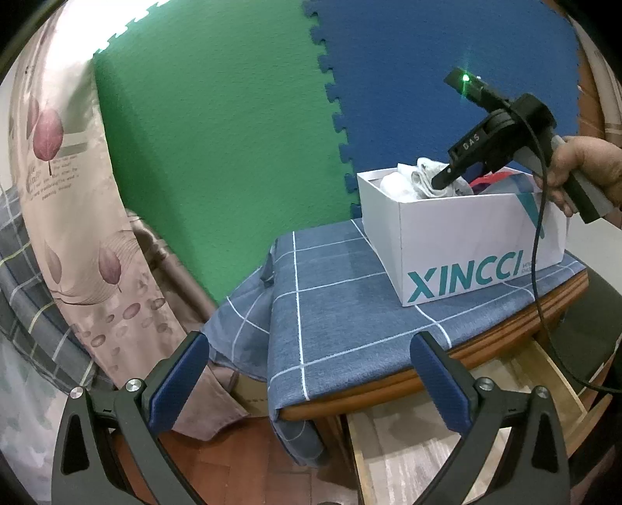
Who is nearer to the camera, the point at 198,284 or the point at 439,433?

the point at 439,433

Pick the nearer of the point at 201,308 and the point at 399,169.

the point at 399,169

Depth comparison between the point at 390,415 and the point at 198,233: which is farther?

the point at 198,233

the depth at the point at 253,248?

595 mm

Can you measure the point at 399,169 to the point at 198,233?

498 mm

